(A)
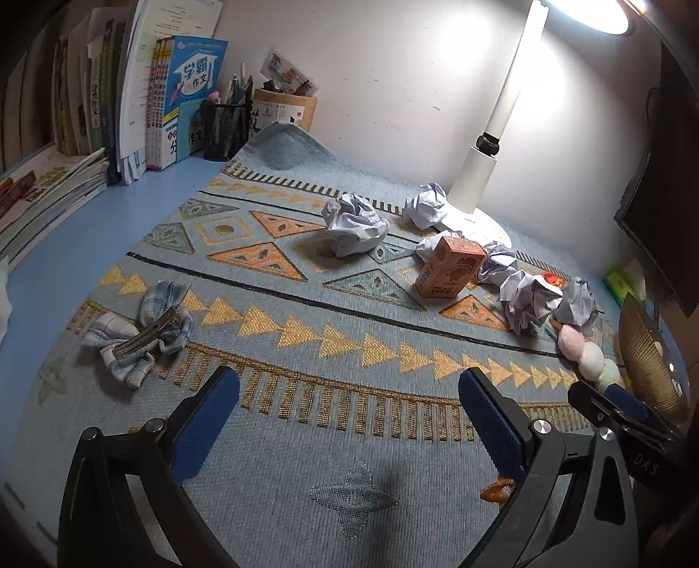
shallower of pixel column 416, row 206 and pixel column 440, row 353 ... pixel column 440, row 353
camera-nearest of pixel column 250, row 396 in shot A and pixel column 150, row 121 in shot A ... pixel column 250, row 396 in shot A
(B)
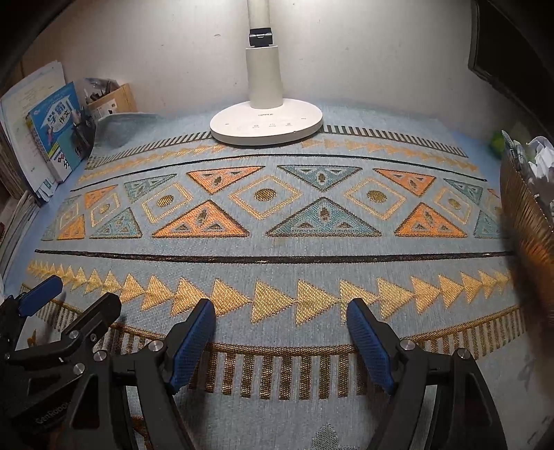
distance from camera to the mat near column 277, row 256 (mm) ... 143
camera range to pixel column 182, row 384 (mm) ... 63
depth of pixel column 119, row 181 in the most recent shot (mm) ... 220
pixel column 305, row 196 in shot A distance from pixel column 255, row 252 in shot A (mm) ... 130
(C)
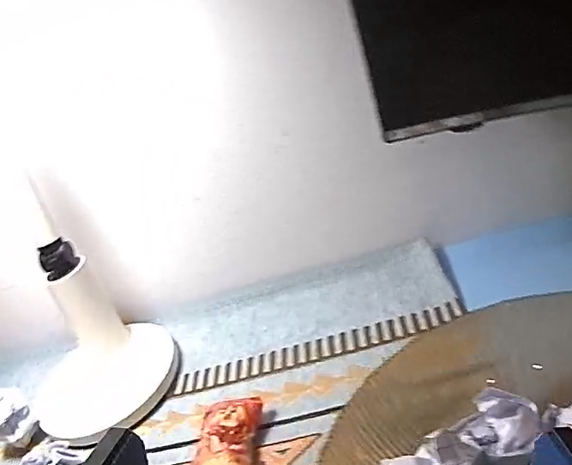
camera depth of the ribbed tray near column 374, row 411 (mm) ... 272
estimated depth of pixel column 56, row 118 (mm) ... 466
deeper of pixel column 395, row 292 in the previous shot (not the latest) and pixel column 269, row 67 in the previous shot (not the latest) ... pixel column 269, row 67 in the previous shot (not the latest)
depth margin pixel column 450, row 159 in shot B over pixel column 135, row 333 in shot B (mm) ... 108
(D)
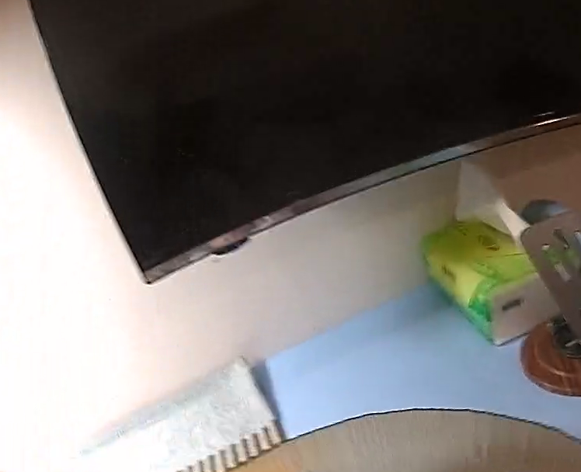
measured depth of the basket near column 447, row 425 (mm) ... 224
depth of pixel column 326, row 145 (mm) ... 309
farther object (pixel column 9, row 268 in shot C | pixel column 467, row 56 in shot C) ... pixel column 9, row 268 in shot C
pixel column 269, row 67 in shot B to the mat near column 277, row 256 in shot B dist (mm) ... 258
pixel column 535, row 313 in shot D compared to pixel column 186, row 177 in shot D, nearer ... pixel column 186, row 177 in shot D
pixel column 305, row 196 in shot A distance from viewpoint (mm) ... 312
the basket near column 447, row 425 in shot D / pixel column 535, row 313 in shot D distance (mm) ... 177
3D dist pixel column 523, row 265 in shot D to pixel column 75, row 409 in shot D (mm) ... 435
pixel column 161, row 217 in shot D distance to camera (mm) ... 299
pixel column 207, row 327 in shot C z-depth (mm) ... 518
